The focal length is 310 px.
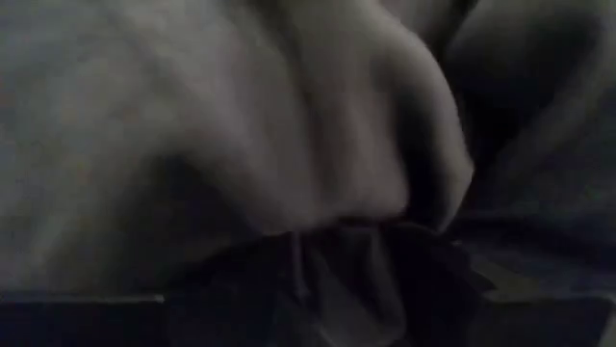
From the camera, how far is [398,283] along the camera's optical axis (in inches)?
3.61

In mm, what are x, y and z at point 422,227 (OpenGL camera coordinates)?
(32, -15, -86)

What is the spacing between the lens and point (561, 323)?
1.64 inches

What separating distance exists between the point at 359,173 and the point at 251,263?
0.037 meters

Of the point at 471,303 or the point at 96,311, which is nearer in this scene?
the point at 96,311

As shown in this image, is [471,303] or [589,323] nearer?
[589,323]

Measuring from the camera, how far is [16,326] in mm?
34

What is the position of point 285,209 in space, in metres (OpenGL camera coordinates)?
(-0.006, -0.010, -0.080)

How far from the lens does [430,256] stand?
0.249ft

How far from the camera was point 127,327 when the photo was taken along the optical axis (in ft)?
0.112

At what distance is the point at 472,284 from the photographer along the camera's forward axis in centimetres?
6.0

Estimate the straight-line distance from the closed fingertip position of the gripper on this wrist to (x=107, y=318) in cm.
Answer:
8.2

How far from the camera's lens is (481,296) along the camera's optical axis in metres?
0.057

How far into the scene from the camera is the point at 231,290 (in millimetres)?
57

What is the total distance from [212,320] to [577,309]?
5.0 cm

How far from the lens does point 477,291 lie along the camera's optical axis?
0.191 ft

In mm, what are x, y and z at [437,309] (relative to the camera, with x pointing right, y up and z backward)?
(31, -33, -74)

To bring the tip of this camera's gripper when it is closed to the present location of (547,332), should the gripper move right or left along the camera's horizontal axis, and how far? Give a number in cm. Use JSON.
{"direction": "right", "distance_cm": 2.4}

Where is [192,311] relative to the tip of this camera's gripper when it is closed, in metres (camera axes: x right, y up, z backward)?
(-0.026, 0.000, 0.069)
